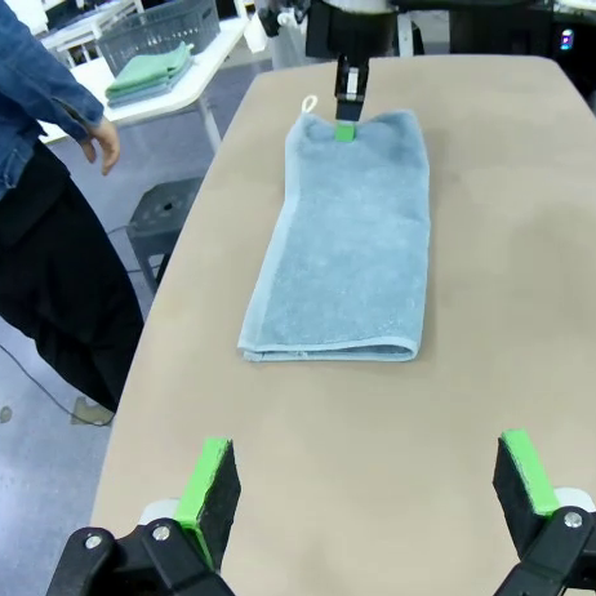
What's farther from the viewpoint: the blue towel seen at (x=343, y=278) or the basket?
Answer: basket
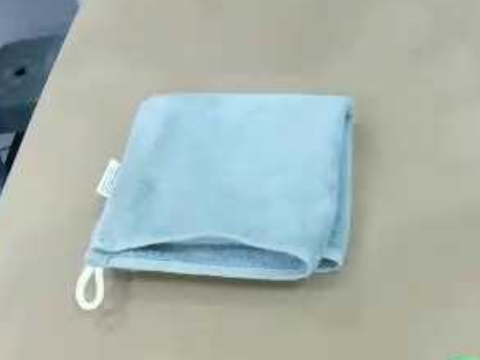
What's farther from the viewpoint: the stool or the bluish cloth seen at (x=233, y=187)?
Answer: stool
